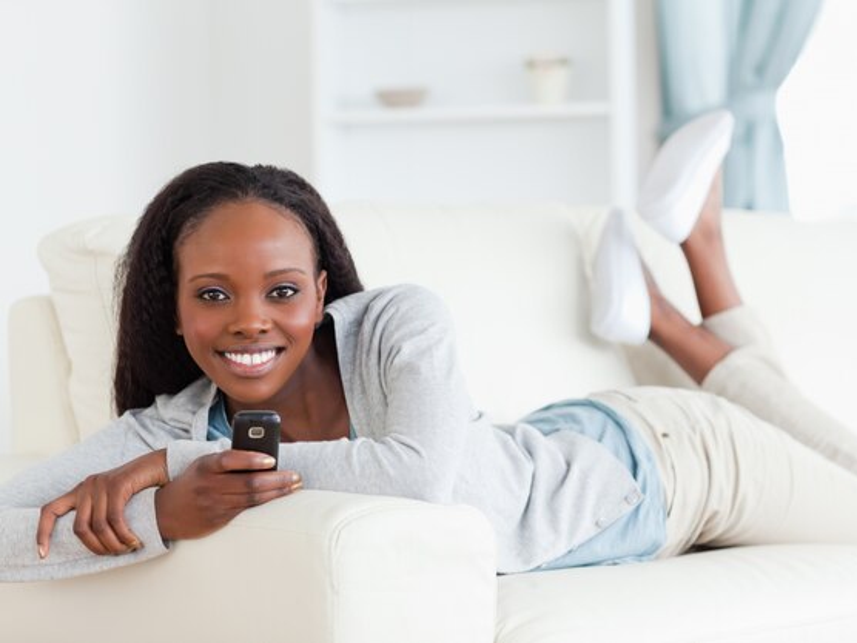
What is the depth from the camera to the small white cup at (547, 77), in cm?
405.5
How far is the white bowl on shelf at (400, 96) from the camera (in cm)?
415.2
